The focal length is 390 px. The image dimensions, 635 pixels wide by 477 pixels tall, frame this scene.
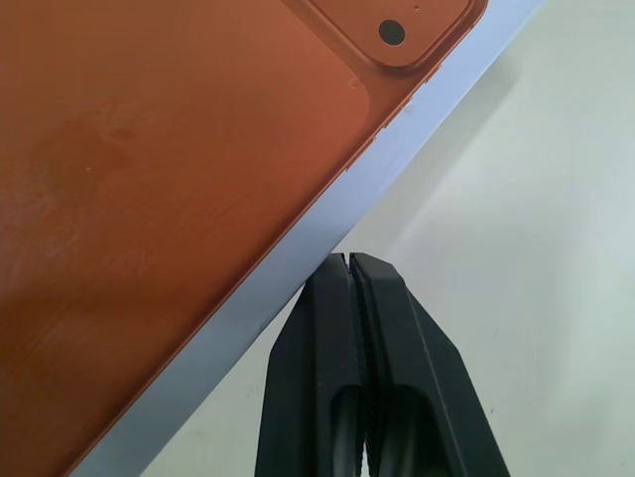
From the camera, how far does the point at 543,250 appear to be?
0.143m

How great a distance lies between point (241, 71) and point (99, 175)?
4.2 cm

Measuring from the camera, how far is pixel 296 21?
3.94 inches

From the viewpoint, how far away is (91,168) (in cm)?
8.6

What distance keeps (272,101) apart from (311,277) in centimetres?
4.6

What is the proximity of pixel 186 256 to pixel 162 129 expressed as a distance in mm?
30

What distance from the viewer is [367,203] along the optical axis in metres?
0.085

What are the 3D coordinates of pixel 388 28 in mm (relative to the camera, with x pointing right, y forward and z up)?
(19, 99, 54)

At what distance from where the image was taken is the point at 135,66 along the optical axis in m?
0.090

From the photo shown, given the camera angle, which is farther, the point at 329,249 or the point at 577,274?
the point at 577,274

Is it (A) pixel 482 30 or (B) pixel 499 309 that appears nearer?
(A) pixel 482 30

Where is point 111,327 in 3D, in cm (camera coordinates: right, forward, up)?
(-4.2, 8.2, -1.9)

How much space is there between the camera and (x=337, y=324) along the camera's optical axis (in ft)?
0.225

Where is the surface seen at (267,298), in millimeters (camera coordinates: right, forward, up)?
(-9, 79, -12)

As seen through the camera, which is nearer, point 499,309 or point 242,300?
point 242,300

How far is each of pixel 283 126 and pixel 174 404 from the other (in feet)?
0.217

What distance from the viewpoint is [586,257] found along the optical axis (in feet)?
0.480

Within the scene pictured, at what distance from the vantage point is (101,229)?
8.5cm

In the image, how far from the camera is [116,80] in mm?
89

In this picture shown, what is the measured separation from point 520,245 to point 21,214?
0.491 feet

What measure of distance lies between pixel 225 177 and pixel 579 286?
0.134 metres
